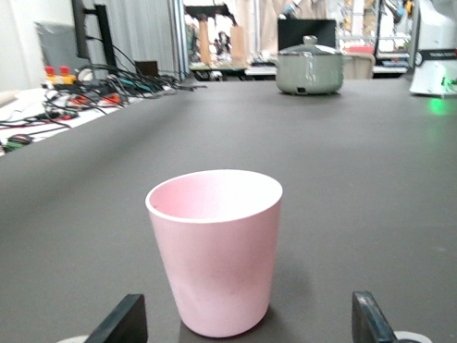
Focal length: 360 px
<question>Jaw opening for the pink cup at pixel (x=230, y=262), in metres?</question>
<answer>Approximately 0.064 m.</answer>
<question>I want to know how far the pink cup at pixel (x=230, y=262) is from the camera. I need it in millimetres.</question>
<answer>Roughly 180 mm from the viewpoint.</answer>
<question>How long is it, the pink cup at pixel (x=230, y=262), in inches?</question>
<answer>3.9 in end to end.</answer>
